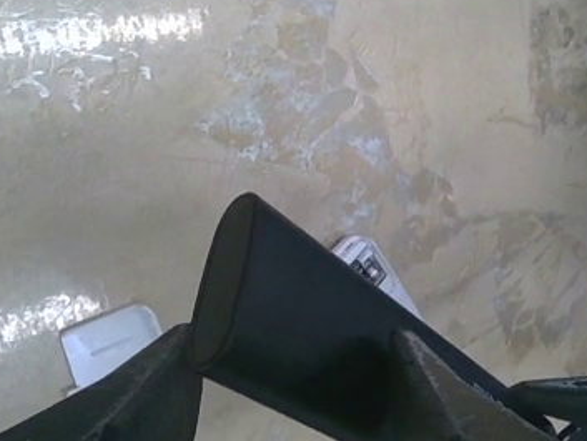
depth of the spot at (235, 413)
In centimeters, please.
Estimated at 29.2 centimeters.
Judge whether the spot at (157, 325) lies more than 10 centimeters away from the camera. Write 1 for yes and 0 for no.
1
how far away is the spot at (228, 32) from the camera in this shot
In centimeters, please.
I'd say 27.4 centimeters.
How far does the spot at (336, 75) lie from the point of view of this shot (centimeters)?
Somewhere near 30.9 centimeters.
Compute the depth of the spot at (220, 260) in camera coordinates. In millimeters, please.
Around 142 millimeters.
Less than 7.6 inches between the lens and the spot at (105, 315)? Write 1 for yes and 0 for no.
0
